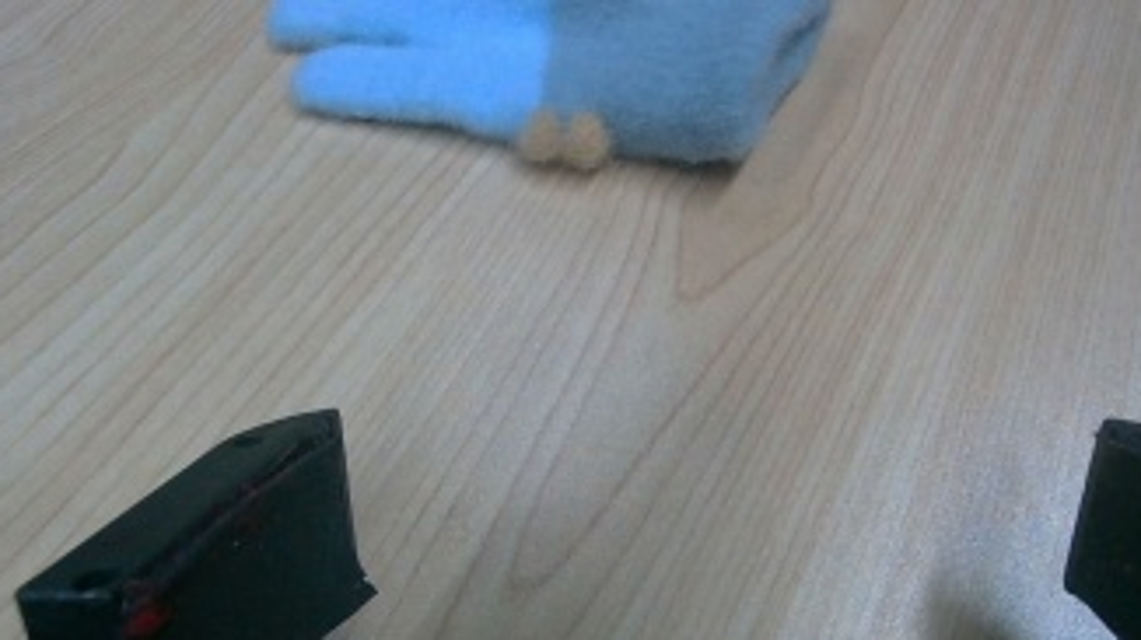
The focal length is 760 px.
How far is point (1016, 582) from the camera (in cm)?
10.7
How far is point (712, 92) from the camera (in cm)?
14.0
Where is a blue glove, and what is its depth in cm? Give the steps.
Position in the image: (600, 68)
Edge pixels: (295, 83), (792, 83)
Size in pixels = 792 − 295 = 497 px
Real size ≈ 10.7 cm
Distance from the camera = focal length × real size ÷ size in pixels = 760 × 10.7 ÷ 497 = 16.4 cm
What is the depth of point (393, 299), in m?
0.138
